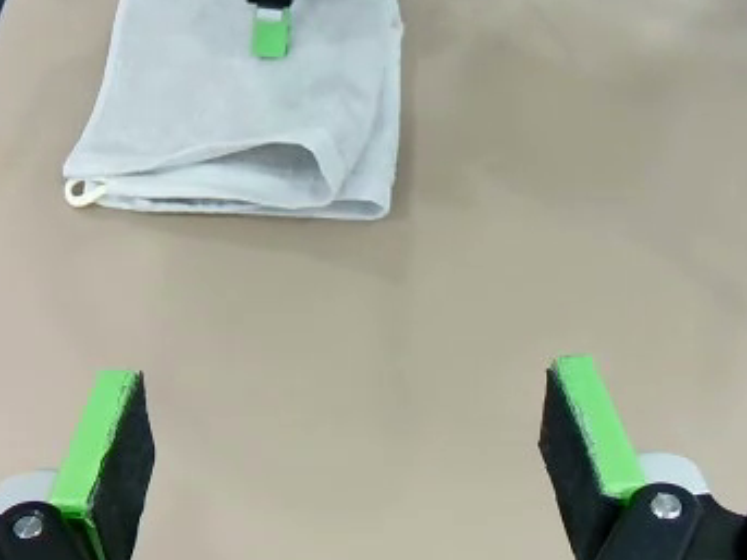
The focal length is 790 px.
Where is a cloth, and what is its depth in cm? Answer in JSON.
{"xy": [201, 127], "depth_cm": 50.1}
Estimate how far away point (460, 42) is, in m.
0.532
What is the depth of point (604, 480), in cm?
10.5
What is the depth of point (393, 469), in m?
0.390
